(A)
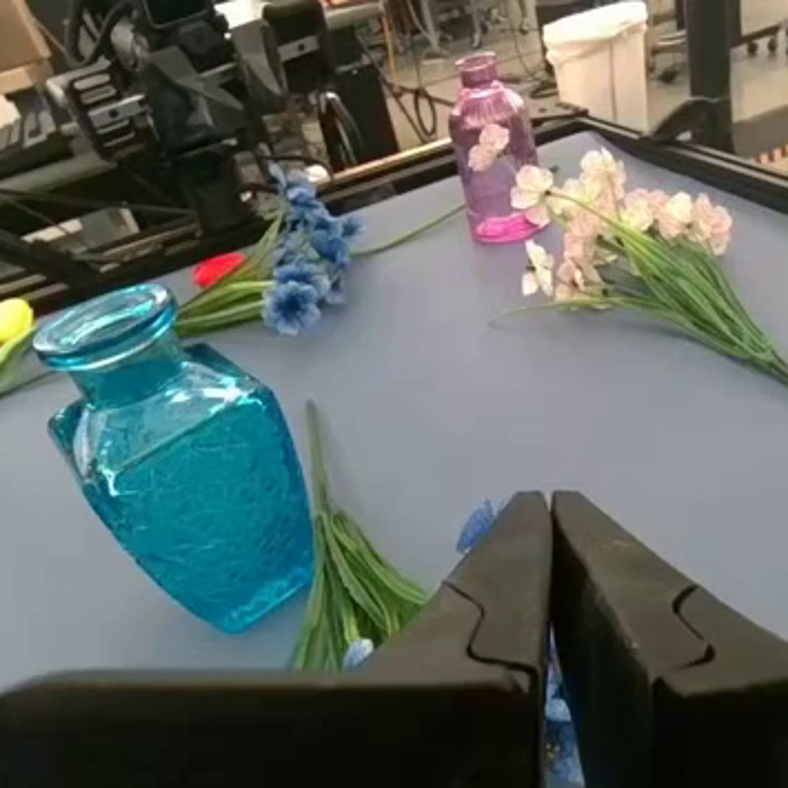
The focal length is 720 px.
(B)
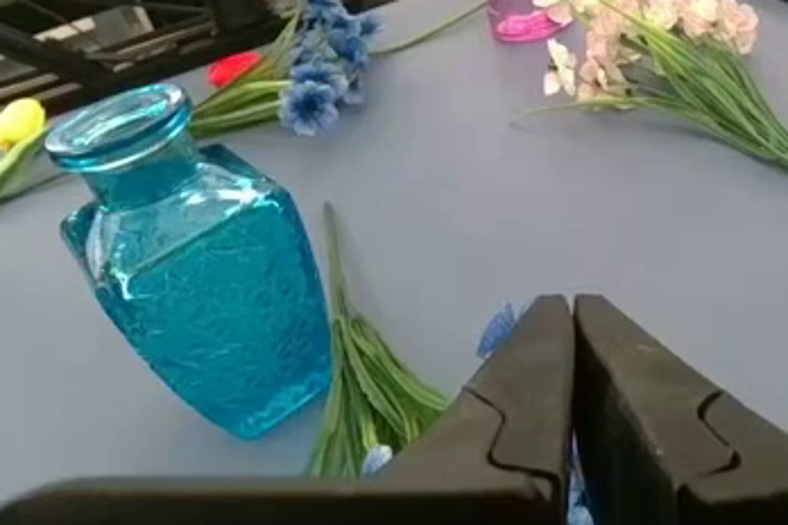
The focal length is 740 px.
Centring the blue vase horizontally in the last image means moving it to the right.
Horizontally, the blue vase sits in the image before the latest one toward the left.
